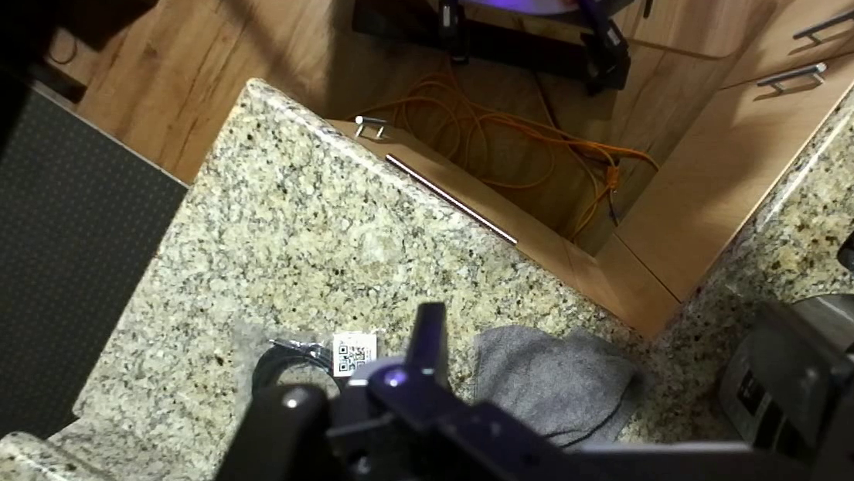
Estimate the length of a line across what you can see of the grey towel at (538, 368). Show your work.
True span ≈ 21.2 cm
Edge pixels: (479, 334), (628, 419)
Apparent span = √((628 - 479)² + (419 - 334)²) = 172 px
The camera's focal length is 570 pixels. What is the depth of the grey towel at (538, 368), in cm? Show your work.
Depth = focal length × true span / apparent span = 570 × 21.2 / 172 = 70.3 cm
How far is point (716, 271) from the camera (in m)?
0.667
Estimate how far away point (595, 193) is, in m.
1.537
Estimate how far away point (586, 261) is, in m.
1.217
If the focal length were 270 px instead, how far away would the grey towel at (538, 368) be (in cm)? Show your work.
Depth = focal length × true span / apparent span = 270 × 21.2 / 172 = 33.3 cm
